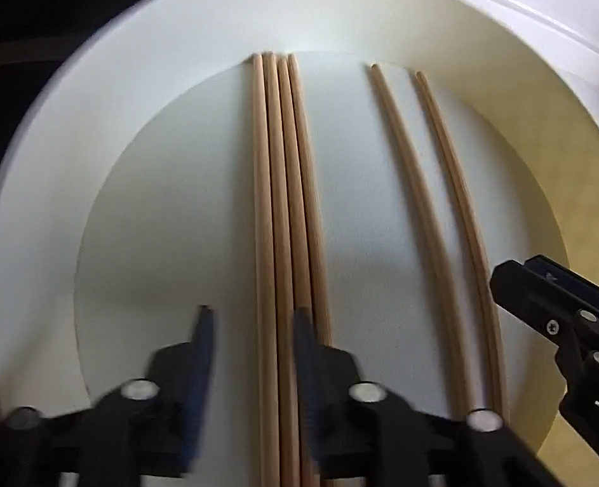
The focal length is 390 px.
closer to camera: pixel x=525, y=149 or pixel x=302, y=443?
pixel x=302, y=443

Determine whether pixel x=46, y=294 is located at a distance greater than 8.5 cm from the camera.
yes

depth from camera for pixel x=148, y=420
Use centimeters.
around 7.2 cm

